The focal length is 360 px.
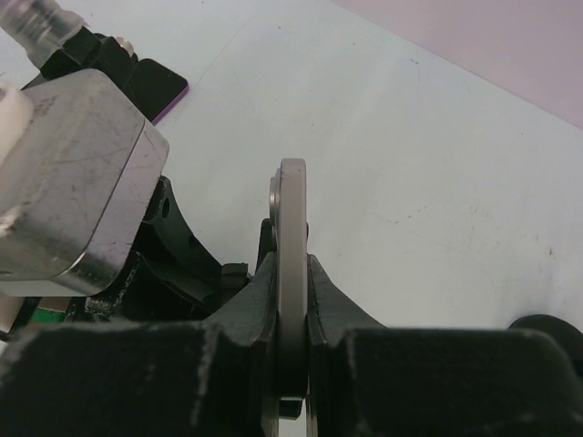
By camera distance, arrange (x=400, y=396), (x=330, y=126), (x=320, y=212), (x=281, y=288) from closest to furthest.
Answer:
(x=400, y=396)
(x=281, y=288)
(x=320, y=212)
(x=330, y=126)

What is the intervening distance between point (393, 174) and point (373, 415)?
43.6 cm

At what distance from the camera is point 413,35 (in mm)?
545

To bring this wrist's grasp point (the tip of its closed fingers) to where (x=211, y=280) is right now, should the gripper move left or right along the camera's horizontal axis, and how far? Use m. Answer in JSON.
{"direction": "left", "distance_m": 0.041}

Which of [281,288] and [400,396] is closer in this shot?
[400,396]

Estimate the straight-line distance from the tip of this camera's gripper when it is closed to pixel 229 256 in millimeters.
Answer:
236

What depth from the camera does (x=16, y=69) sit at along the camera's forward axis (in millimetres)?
415

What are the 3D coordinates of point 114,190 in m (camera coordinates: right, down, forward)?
(-0.060, -0.010, 0.118)

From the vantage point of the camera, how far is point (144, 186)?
129 mm

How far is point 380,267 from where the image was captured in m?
0.398

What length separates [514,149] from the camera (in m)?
0.498

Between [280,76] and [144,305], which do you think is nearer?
[144,305]

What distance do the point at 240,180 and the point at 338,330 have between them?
35.0 cm

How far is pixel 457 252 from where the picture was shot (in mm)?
421

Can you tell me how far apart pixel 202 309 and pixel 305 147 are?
30.7 centimetres

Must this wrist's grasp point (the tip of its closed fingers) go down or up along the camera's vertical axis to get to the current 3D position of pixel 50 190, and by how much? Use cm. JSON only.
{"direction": "up", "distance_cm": 2.5}

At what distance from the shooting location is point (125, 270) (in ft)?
0.435

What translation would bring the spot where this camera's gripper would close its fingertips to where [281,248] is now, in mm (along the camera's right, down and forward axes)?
(-3, -9, -49)

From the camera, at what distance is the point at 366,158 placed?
1.478 feet

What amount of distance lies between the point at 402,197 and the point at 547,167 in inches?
9.31

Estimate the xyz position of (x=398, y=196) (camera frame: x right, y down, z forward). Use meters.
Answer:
(0.126, -0.031, 0.437)

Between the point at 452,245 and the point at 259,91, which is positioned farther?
the point at 259,91

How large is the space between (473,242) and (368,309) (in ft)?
0.532

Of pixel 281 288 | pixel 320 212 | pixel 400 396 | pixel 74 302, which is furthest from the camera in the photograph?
pixel 320 212

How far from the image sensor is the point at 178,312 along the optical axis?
0.164 m

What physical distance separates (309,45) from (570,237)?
438mm

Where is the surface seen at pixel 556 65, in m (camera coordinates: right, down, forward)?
(0.363, -0.218, 0.490)
